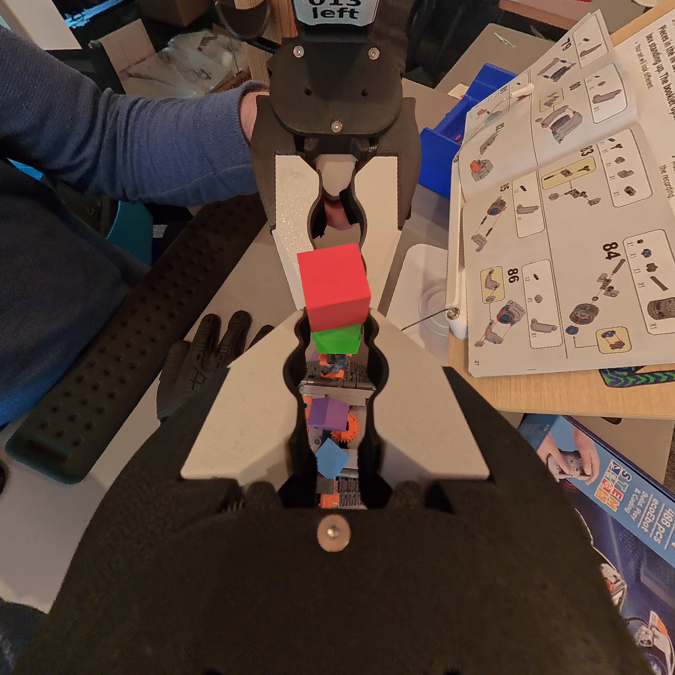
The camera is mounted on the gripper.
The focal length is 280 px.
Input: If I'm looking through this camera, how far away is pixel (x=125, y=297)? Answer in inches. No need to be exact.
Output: 17 inches, roughly.
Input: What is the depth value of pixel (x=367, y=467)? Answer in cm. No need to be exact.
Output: Pixel (x=367, y=467) sits about 26 centimetres away.
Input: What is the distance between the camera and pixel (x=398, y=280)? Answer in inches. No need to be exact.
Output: Its depth is about 18 inches.
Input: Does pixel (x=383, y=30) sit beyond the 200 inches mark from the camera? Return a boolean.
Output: False
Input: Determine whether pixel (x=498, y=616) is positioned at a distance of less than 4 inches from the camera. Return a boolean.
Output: True
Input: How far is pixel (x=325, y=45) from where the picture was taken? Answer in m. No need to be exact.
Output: 0.15 metres, roughly.
